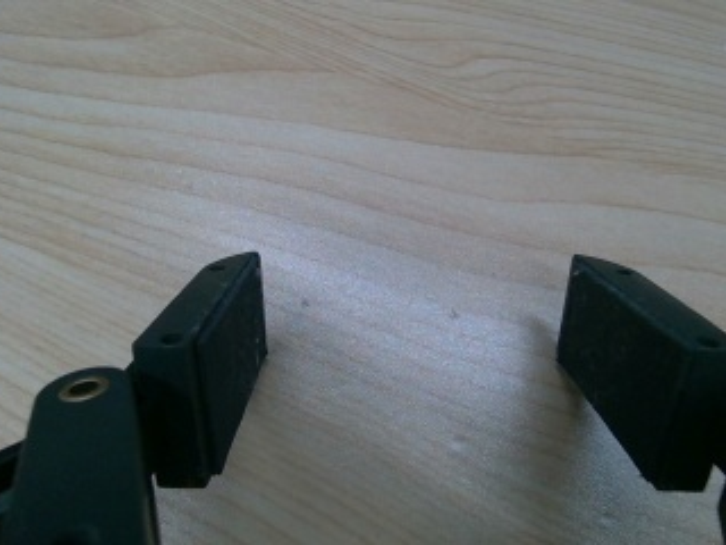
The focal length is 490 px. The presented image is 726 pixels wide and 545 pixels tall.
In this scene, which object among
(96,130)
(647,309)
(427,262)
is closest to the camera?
(647,309)

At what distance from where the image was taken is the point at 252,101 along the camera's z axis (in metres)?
0.141

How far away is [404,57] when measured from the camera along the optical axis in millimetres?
149

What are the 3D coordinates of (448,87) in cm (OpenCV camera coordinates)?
(2.5, -5.4, 14.3)

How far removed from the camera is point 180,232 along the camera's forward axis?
0.395 feet

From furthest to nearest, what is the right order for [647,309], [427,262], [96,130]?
[96,130] > [427,262] > [647,309]

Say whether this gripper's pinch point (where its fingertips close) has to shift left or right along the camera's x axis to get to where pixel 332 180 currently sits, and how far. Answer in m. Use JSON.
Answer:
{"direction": "left", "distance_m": 0.019}

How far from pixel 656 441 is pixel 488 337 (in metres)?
0.043

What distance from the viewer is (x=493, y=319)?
10.9 cm

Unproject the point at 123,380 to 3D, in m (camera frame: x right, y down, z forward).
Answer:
(-0.029, 0.013, 0.059)

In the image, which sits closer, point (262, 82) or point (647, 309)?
point (647, 309)

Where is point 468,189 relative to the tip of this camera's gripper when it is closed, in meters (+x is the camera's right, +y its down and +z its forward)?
(0.016, -0.028, 0.013)

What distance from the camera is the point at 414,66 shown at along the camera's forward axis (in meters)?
0.147

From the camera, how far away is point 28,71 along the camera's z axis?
14.8 cm

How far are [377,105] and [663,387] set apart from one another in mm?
104

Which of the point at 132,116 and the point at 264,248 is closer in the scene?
the point at 264,248

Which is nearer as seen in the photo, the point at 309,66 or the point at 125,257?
the point at 125,257

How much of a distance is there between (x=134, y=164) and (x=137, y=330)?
1.88 inches

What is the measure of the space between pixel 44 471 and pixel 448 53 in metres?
0.145

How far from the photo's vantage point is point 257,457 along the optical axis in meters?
0.096

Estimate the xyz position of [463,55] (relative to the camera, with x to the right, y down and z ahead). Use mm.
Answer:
(31, -66, 149)

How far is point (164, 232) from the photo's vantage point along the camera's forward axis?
0.121 metres

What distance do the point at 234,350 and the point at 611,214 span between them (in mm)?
97

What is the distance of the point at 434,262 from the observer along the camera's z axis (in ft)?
0.379

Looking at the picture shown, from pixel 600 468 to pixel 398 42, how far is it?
5.07 inches

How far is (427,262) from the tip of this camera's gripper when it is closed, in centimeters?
1.0

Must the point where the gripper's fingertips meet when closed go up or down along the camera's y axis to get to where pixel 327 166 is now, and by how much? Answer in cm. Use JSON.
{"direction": "up", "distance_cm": 3.4}
